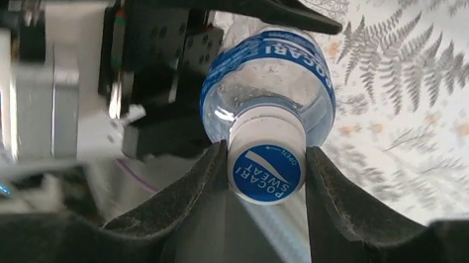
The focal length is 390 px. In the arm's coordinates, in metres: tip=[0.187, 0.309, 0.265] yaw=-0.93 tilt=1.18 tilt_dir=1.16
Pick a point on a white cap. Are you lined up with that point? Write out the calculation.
White cap: at (267, 136)
Where the gripper would land if lowered straight down: (268, 151)
Offset right in the picture ≈ 0.011 m
Offset up in the picture ≈ 0.006 m
Picture right, in the arm's axes = (cos(yaw), sin(yaw)) = (cos(-0.93), sin(-0.93)) = (0.598, -0.802)
Picture up, in the arm's axes = (-sin(yaw), cos(yaw)) = (0.802, 0.598)
Move = offset right * picture right + offset up * picture up = 0.011 * (0.598, -0.802) + 0.006 * (0.802, 0.598) = (0.011, -0.005) m
Target = tip + move = (0.187, 0.309) + (0.011, -0.005) = (0.198, 0.304) m
Distance to move = sqrt(0.011^2 + (-0.005)^2) = 0.012 m
Lined up (within 0.02 m)? 0.012 < 0.02, so yes
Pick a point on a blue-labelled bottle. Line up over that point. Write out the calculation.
Blue-labelled bottle: at (267, 95)
Where the gripper would land if lowered straight down: (268, 151)
Offset right in the picture ≈ -0.018 m
Offset up in the picture ≈ 0.023 m
Picture right, in the arm's axes = (cos(yaw), sin(yaw)) = (cos(-0.93), sin(-0.93)) = (0.598, -0.802)
Picture up, in the arm's axes = (-sin(yaw), cos(yaw)) = (0.802, 0.598)
Move = offset right * picture right + offset up * picture up = -0.018 * (0.598, -0.802) + 0.023 * (0.802, 0.598) = (0.008, 0.028) m
Target = tip + move = (0.187, 0.309) + (0.008, 0.028) = (0.195, 0.337) m
Distance to move = sqrt(0.008^2 + 0.028^2) = 0.029 m
Lined up before moving (within 0.02 m)? 0.029 >= 0.02, so no
